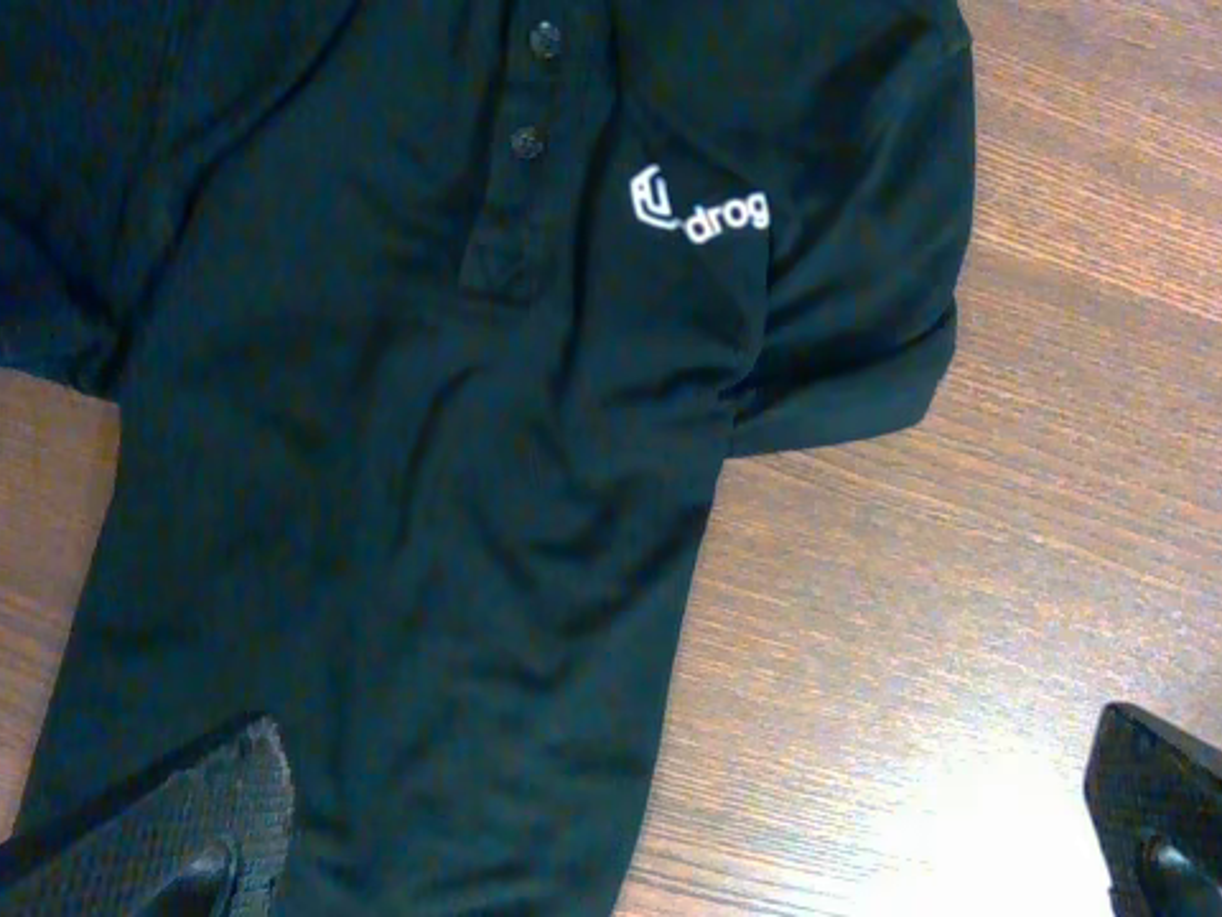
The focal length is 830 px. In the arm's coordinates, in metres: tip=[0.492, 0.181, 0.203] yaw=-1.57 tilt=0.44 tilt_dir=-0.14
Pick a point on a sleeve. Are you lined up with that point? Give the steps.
Sleeve: at (871, 238)
Where the gripper would land: (654, 539)
Error right in the picture: about 0.074 m
Error up in the picture: about 0.106 m
Picture right, in the arm's axes = (cos(yaw), sin(yaw)) = (cos(-1.57), sin(-1.57)) = (0.001, -1.000)
Picture up, in the arm's axes = (-sin(yaw), cos(yaw)) = (1.000, 0.001)
Move = error right * picture right + error up * picture up = 0.074 * (0.001, -1.000) + 0.106 * (1.000, 0.001) = (0.106, -0.074) m
Target = tip + move = (0.492, 0.181) + (0.106, -0.074) = (0.598, 0.107) m
Distance to move = sqrt(0.106^2 + (-0.074)^2) = 0.129 m
Lined up (within 0.02 m)? 0.129 >= 0.02, so no
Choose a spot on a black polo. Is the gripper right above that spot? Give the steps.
Black polo: at (469, 258)
Where the gripper would land: (654, 539)
Error right in the picture: about -0.063 m
Error up in the picture: about 0.096 m
Picture right, in the arm's axes = (cos(yaw), sin(yaw)) = (cos(-1.57), sin(-1.57)) = (0.001, -1.000)
Picture up, in the arm's axes = (-sin(yaw), cos(yaw)) = (1.000, 0.001)
Move = error right * picture right + error up * picture up = -0.063 * (0.001, -1.000) + 0.096 * (1.000, 0.001) = (0.096, 0.063) m
Target = tip + move = (0.492, 0.181) + (0.096, 0.063) = (0.588, 0.244) m
Distance to move = sqrt(0.096^2 + 0.063^2) = 0.115 m
Lined up (within 0.02 m)? 0.115 >= 0.02, so no
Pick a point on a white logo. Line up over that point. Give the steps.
White logo: at (747, 212)
Where the gripper would land: (654, 539)
Error right in the picture: about 0.030 m
Error up in the picture: about 0.114 m
Picture right, in the arm's axes = (cos(yaw), sin(yaw)) = (cos(-1.57), sin(-1.57)) = (0.001, -1.000)
Picture up, in the arm's axes = (-sin(yaw), cos(yaw)) = (1.000, 0.001)
Move = error right * picture right + error up * picture up = 0.030 * (0.001, -1.000) + 0.114 * (1.000, 0.001) = (0.114, -0.030) m
Target = tip + move = (0.492, 0.181) + (0.114, -0.030) = (0.606, 0.151) m
Distance to move = sqrt(0.114^2 + (-0.030)^2) = 0.118 m
Lined up before the move (within 0.02 m)? 0.118 >= 0.02, so no
